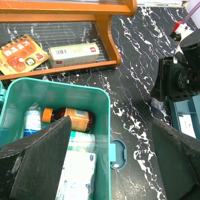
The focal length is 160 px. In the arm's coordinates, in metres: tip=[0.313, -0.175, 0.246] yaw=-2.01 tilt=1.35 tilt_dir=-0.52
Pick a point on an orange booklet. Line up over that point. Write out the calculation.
Orange booklet: pixel (17, 52)
Going straight down, the gripper lands at: (79, 150)
Offset right in the picture ≈ -0.156 m
Offset up in the picture ≈ 0.217 m
Picture right, in the arm's axes = (cos(yaw), sin(yaw)) = (cos(-2.01), sin(-2.01)) = (-0.425, -0.905)
Picture up, in the arm's axes = (-sin(yaw), cos(yaw)) = (0.905, -0.425)
Move = offset right × picture right + offset up × picture up = -0.156 × (-0.425, -0.905) + 0.217 × (0.905, -0.425) = (0.263, 0.049) m
Goal = tip + move = (0.313, -0.175) + (0.263, 0.049) = (0.576, -0.126) m
Distance to move = √(0.263² + 0.049²) = 0.268 m
Lined up before moving (within 0.02 m)? 0.268 ≥ 0.02, so no
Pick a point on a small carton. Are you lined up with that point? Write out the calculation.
Small carton: pixel (73, 54)
Going straight down, the gripper lands at: (79, 150)
Offset right in the picture ≈ -0.033 m
Offset up in the picture ≈ 0.213 m
Picture right, in the arm's axes = (cos(yaw), sin(yaw)) = (cos(-2.01), sin(-2.01)) = (-0.425, -0.905)
Picture up, in the arm's axes = (-sin(yaw), cos(yaw)) = (0.905, -0.425)
Move = offset right × picture right + offset up × picture up = -0.033 × (-0.425, -0.905) + 0.213 × (0.905, -0.425) = (0.207, -0.061) m
Goal = tip + move = (0.313, -0.175) + (0.207, -0.061) = (0.520, -0.236) m
Distance to move = √(0.207² + (-0.061)²) = 0.216 m
Lined up (within 0.02 m)? 0.216 ≥ 0.02, so no
